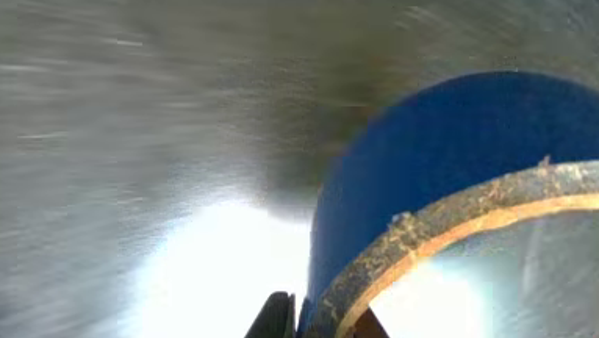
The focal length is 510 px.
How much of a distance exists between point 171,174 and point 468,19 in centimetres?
11.6

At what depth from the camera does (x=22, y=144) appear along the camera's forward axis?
0.615ft

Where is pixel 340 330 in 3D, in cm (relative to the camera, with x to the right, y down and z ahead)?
(0.5, 2.1, 6.9)

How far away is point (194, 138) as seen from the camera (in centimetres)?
18.1

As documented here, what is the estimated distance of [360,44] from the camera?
0.172 m

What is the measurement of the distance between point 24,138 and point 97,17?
0.051 m

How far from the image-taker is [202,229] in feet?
0.610

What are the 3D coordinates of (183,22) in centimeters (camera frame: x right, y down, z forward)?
(-4.0, -5.1, 17.6)

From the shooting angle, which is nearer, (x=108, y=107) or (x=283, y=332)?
(x=283, y=332)

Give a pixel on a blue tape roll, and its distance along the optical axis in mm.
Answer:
(490,154), 63 mm

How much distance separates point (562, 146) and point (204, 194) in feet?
0.458

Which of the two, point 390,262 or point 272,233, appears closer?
point 390,262

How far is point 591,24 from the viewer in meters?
0.164

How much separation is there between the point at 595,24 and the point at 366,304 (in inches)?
5.77

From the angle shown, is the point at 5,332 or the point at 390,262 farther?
the point at 5,332

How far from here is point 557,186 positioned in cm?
6.0

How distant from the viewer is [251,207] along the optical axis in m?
0.183

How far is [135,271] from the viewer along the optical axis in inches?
7.50
